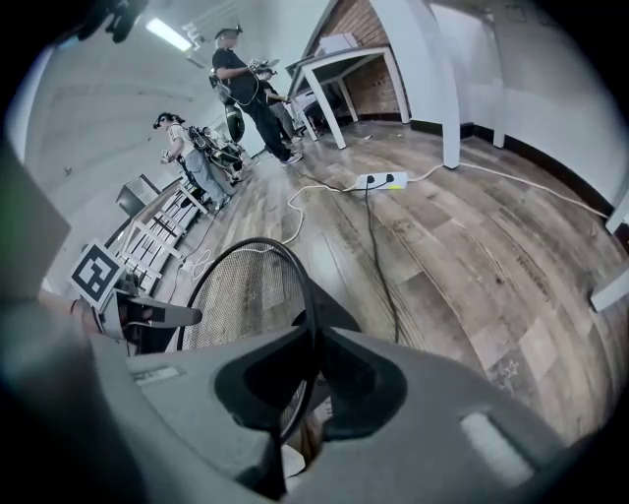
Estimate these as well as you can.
> Give me the depth of the spot at (296, 310). Tell me briefly.
Maybe 420 millimeters.
> Compared with the spot at (189, 209), is the spot at (439, 205) closer to the camera? Return a boolean.
True
> Could you check which is nearer to the camera, the spot at (393, 156) or the spot at (204, 218)? Tell me briefly.
The spot at (393, 156) is in front.
> Report the point-to-point distance between the spot at (401, 268) and the spot at (204, 218). Tell me briefly.
About 2895 millimeters, straight-line.
> For this image, is the camera closer to the spot at (401, 268) or not, when compared with the spot at (382, 212)? Return a boolean.
True
> How distant is the spot at (189, 209) from the spot at (393, 156)? Tell me briefly.
Approximately 3920 millimeters.
